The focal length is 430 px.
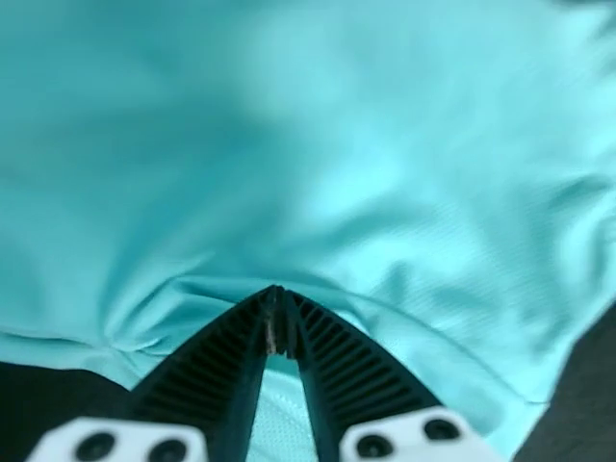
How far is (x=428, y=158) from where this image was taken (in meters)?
0.145

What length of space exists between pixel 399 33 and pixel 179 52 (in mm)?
69

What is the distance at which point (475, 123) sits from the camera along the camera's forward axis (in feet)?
0.473

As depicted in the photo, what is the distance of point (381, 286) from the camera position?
0.491 ft

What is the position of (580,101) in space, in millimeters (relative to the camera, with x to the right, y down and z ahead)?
(87, -43, 145)

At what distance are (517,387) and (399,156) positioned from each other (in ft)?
0.304

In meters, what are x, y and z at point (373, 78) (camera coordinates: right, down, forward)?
(0.017, -0.049, 0.139)

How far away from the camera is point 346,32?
0.137m

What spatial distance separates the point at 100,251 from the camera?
14.1 cm

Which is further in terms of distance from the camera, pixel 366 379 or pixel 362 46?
pixel 362 46

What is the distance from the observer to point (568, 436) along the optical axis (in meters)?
0.163

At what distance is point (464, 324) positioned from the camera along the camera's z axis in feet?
0.498

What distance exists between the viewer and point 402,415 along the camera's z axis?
8.0 centimetres

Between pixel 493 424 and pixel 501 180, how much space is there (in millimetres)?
86

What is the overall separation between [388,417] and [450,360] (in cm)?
8.0

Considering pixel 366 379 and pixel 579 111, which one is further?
pixel 579 111

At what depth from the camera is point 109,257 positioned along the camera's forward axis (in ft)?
0.463

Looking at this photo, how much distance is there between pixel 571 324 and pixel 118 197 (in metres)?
0.162

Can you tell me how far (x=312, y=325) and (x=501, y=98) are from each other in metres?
0.099

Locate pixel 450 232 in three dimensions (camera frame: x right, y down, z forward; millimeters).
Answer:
(45, 0, 149)

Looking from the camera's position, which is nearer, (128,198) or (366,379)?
(366,379)
